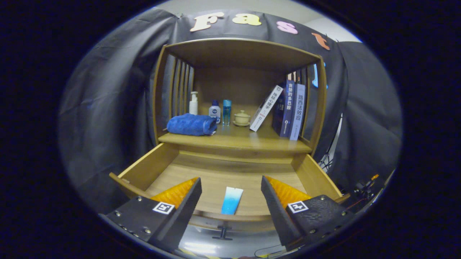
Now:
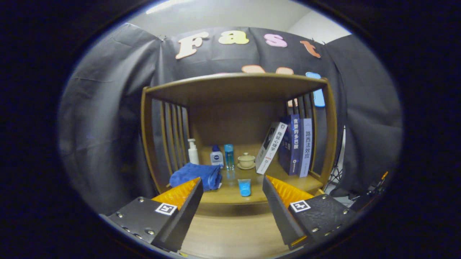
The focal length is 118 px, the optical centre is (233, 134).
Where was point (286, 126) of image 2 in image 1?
[281, 89]
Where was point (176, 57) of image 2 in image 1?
[190, 30]
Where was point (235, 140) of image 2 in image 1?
[234, 100]
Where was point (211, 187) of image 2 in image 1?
[204, 131]
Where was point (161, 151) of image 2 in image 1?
[162, 109]
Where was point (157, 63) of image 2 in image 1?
[172, 34]
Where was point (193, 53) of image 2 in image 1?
[207, 27]
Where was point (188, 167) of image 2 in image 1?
[187, 115]
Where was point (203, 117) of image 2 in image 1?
[208, 78]
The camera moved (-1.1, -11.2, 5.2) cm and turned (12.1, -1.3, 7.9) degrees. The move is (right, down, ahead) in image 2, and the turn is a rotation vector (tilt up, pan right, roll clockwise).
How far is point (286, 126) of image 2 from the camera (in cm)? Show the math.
In image 1: (281, 89)
Lens distortion: too large to triangulate
Depth by eye: about 42.4 cm
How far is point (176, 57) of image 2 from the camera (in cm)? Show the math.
In image 1: (190, 30)
Lens distortion: too large to triangulate
Depth by eye: about 64.0 cm
